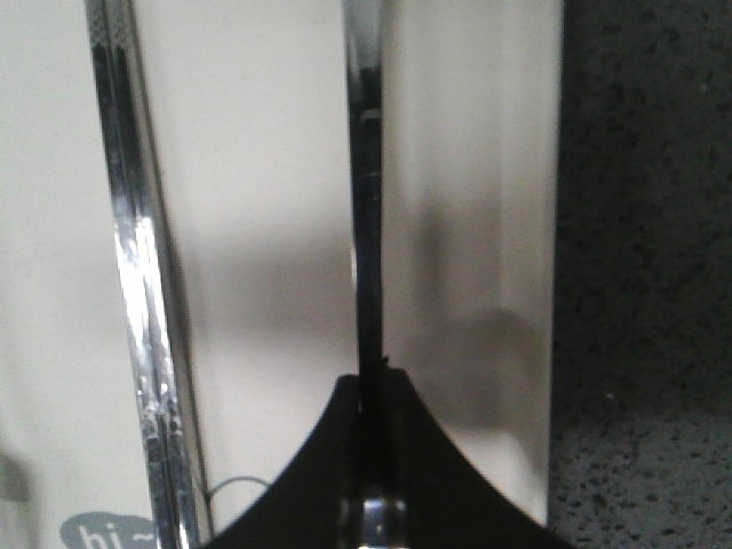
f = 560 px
depth from camera for the point at column 18, row 390
Use a full sentence.
Seen from the camera, the point at column 18, row 390 lies at a depth of 14.8 cm.

For this image, determine the depth of the point at column 631, row 109. Use a full sentence.
Looking through the camera, the point at column 631, row 109 is about 11.5 cm away.

The point at column 308, row 151 and the point at column 80, row 415: which is further from the camera? Use a full sentence.
Between the point at column 308, row 151 and the point at column 80, row 415, the more distant from the lens is the point at column 80, row 415.

is the point at column 305, row 347 behind the point at column 398, row 526 depth-wise
Yes or no?
yes

Any idea how far the point at column 631, row 109 is from the point at column 80, row 415? Use a full sentence.
Going straight from the point at column 631, row 109 to the point at column 80, row 415 covers 15.0 cm.

What's the depth of the point at column 100, row 502 in this frame? Use a full sentence.
By my estimate, the point at column 100, row 502 is 15.4 cm from the camera.

How far from the point at column 308, row 151 is the point at column 398, row 526? Use a full sentence.
The actual distance between the point at column 398, row 526 and the point at column 308, row 151 is close to 7.8 cm.

